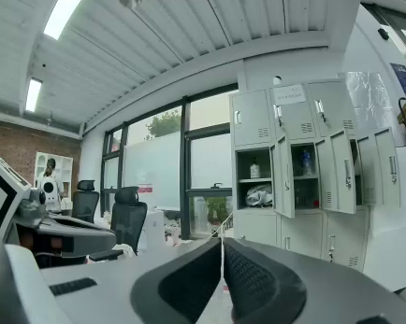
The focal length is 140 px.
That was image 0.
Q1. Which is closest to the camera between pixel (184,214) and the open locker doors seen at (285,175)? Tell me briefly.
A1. The open locker doors seen at (285,175).

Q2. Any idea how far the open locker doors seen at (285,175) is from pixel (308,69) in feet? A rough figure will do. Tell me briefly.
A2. Close to 5 ft.

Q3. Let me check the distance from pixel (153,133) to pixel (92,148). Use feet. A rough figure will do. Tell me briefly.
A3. Somewhere around 7 ft.

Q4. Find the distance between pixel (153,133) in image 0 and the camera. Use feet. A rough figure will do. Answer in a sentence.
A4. It's roughly 9 ft from the lens.

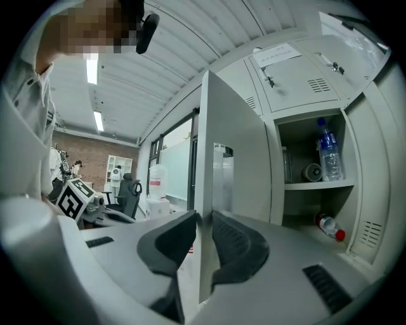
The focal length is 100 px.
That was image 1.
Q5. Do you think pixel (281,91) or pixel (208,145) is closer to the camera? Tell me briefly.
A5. Pixel (208,145).

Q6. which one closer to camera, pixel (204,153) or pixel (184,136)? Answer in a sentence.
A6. Pixel (204,153) is closest.

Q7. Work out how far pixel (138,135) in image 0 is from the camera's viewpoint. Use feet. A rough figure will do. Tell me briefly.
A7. 10 ft or so.

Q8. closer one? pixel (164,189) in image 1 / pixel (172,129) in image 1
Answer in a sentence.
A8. Pixel (164,189) in image 1 is closest.

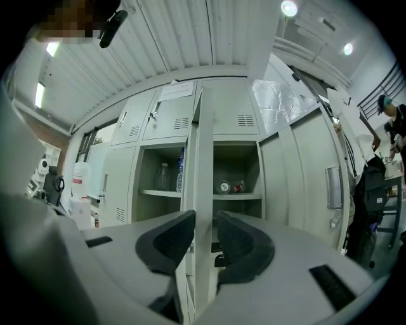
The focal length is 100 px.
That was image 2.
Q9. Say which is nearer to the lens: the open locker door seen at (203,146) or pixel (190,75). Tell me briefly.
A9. the open locker door seen at (203,146)

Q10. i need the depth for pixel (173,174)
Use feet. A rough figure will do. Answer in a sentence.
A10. I'd say 2 ft.

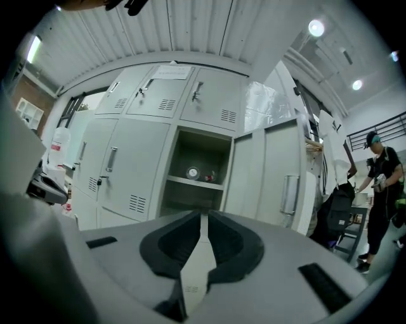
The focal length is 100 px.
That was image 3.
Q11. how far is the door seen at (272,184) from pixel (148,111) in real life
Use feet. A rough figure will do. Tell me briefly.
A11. Around 2 ft.

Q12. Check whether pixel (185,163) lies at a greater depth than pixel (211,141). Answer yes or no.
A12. yes

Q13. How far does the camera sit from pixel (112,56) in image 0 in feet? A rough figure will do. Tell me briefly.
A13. Close to 5 ft.

